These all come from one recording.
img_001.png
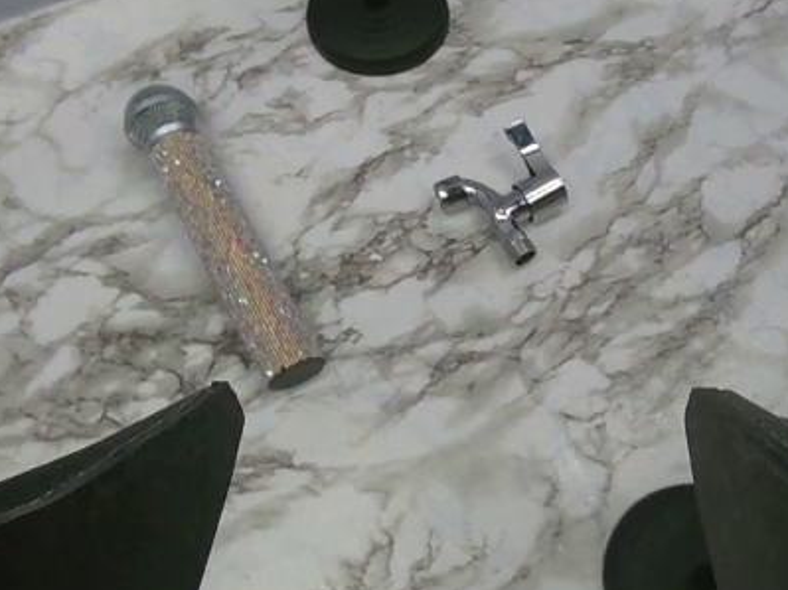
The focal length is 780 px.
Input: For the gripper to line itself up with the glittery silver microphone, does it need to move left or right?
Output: left
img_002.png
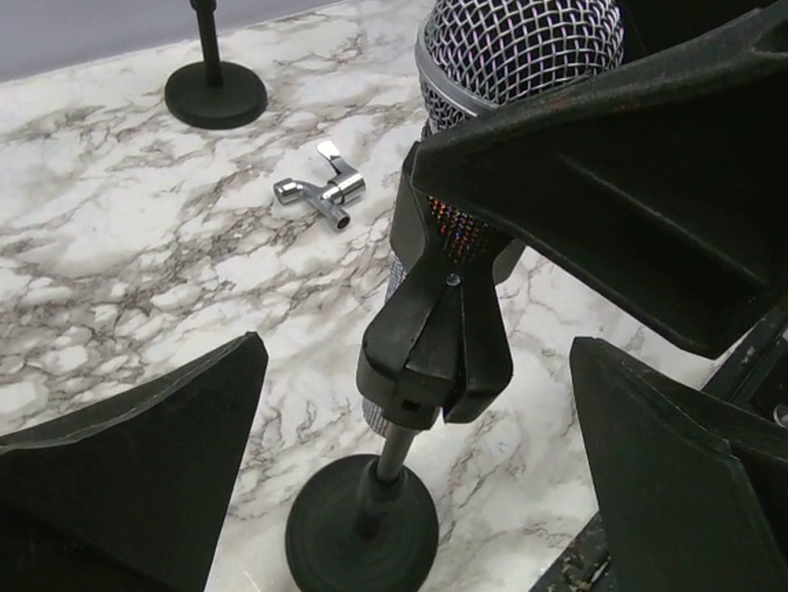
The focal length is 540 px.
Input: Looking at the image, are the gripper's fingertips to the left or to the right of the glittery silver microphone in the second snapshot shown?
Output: left
